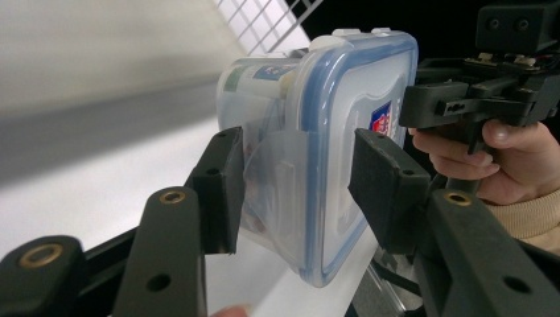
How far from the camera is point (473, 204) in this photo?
0.071 metres

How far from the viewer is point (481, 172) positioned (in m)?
0.216

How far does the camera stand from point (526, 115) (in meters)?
0.159

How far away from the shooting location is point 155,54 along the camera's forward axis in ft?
0.955

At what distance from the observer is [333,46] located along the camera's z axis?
0.101 meters

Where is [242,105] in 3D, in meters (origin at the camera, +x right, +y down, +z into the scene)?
(-0.016, -0.022, 0.120)

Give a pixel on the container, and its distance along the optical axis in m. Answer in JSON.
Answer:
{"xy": [317, 132], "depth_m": 0.097}

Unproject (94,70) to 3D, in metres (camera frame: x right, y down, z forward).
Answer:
(-0.156, -0.074, 0.239)

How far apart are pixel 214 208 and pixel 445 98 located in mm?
143

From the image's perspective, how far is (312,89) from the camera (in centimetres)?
9.5

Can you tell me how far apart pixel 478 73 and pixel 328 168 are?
17.8 centimetres

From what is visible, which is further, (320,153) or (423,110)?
(423,110)

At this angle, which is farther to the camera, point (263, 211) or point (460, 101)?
point (460, 101)

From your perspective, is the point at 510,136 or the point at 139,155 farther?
the point at 139,155

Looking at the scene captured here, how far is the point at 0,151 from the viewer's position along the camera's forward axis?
17.6 cm

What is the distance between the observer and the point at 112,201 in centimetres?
20.6

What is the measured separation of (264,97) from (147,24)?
26.1 centimetres

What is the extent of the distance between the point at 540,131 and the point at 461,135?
45 millimetres
